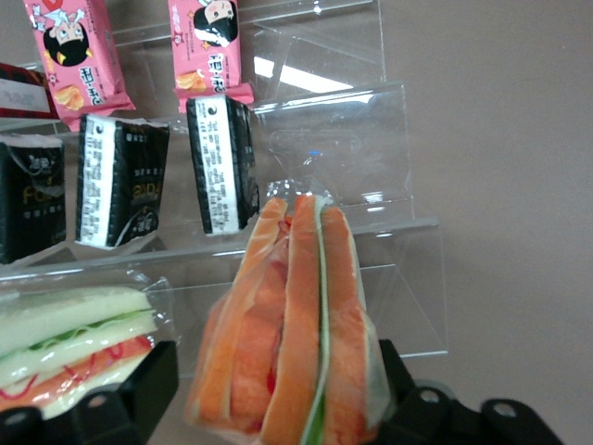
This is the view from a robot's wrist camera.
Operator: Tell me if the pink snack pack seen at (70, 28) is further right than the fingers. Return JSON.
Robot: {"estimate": false}
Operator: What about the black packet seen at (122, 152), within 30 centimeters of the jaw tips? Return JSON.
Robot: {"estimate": true}
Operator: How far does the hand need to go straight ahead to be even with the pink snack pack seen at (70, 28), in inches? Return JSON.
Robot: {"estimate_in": 4.9}
